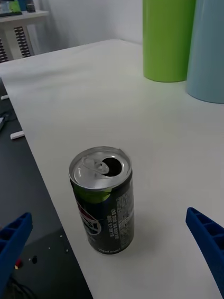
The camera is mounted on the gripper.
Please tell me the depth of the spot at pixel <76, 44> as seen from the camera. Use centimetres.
Its depth is about 160 centimetres.
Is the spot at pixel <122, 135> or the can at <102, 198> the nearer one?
Should be the can at <102, 198>.
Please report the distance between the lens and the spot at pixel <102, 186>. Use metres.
It's about 0.16 metres away.
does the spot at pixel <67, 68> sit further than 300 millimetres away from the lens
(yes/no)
Yes.
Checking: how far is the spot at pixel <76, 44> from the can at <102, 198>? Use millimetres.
Around 1692 millimetres.
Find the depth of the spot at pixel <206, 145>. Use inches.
It's about 13 inches away.
